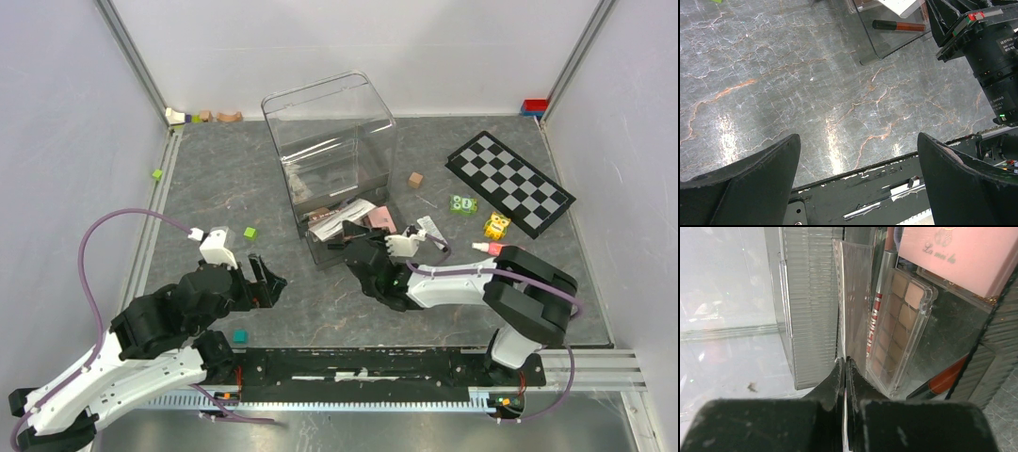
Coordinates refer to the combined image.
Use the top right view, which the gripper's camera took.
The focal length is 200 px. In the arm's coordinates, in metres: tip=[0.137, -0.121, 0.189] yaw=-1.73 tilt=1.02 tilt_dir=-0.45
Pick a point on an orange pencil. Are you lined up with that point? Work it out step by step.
Orange pencil: at (898, 26)
Going straight down, the gripper lands at: (809, 132)
Error right in the picture ≈ 0.122 m
Error up in the picture ≈ 0.165 m
Picture right, in the arm's axes = (cos(yaw), sin(yaw)) = (cos(-1.73), sin(-1.73)) = (-0.159, -0.987)
Picture up, in the arm's axes = (-sin(yaw), cos(yaw)) = (0.987, -0.159)
Move = error right × picture right + error up × picture up = 0.122 × (-0.159, -0.987) + 0.165 × (0.987, -0.159) = (0.143, -0.147) m
Goal = tip + move = (0.137, -0.121) + (0.143, -0.147) = (0.280, -0.268) m
Length of the move = √(0.143² + (-0.147)²) = 0.205 m
Lined up (within 0.02 m)? 0.205 ≥ 0.02, so no
